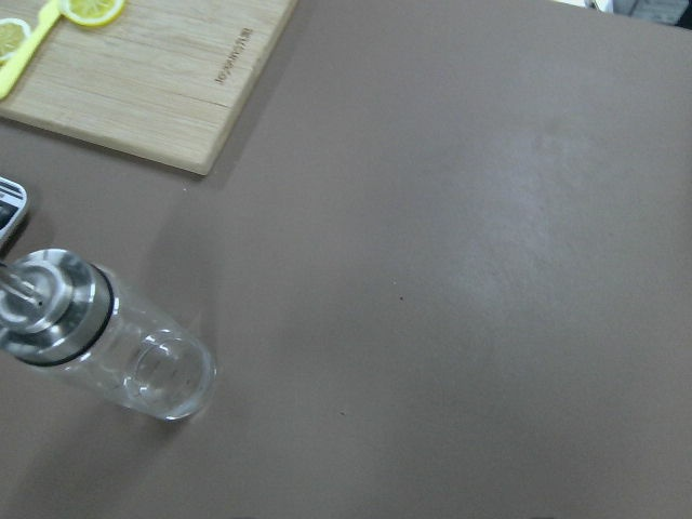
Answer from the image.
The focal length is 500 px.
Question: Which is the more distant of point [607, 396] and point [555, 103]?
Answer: point [555, 103]

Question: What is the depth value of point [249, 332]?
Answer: 38.4 cm

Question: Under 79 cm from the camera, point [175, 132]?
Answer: yep

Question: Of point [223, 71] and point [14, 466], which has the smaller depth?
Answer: point [14, 466]

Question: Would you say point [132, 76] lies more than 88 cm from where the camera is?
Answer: nope

